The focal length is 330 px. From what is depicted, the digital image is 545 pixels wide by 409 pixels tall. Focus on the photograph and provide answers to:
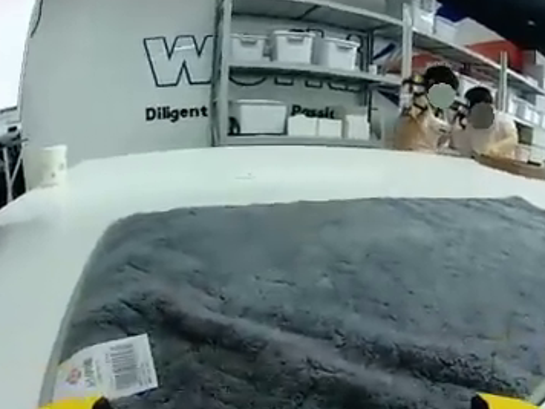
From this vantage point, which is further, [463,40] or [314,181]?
[463,40]

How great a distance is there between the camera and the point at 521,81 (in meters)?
3.19

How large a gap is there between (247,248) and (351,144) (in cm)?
260.6

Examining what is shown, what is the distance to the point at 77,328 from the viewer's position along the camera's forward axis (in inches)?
5.79

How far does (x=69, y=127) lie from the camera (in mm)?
2331

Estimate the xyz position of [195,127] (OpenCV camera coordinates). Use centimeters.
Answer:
(-67.5, -68.6, 274.7)

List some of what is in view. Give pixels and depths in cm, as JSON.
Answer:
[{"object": "white cup", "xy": [43, 164], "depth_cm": 57.9}, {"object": "dark grey fluffy towel", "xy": [342, 336], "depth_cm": 15.1}, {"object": "white barcode label", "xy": [107, 368], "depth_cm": 11.8}]

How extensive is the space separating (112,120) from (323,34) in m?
2.09

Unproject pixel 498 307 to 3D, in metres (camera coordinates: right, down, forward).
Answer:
(0.153, 0.063, 0.171)

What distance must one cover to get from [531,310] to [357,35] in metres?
3.40

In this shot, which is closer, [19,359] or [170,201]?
[19,359]

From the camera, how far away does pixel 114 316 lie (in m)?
0.16

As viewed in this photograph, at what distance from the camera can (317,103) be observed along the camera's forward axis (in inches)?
118.80

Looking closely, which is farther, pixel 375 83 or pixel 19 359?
pixel 375 83

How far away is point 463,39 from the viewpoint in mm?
3453

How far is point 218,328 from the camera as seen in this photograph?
15.3 centimetres

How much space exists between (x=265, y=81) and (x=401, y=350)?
115.79 inches

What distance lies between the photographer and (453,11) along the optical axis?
3288 mm
